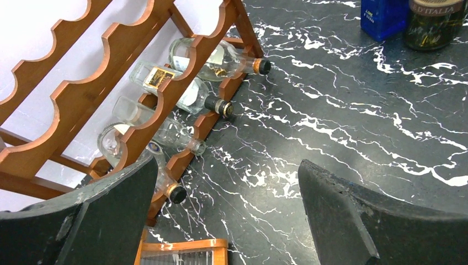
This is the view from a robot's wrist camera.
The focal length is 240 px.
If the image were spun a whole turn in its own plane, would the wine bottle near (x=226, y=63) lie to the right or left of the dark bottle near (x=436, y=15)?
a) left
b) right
a)
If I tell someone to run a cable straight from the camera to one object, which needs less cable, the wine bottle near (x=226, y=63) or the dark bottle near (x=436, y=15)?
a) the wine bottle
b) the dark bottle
b)
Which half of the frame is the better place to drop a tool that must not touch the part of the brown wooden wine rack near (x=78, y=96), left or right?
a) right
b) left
a)
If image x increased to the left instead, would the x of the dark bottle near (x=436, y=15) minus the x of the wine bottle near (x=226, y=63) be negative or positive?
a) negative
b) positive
a)
